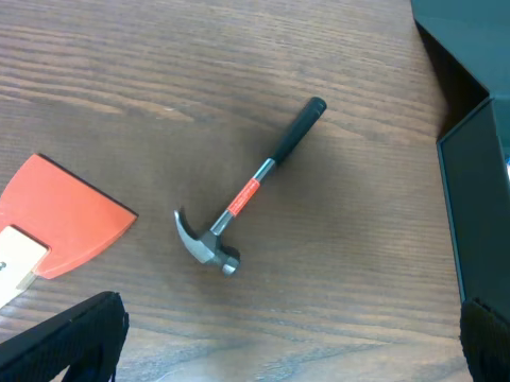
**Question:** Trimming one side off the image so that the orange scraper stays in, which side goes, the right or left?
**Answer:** Right

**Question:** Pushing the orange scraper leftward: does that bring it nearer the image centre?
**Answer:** No

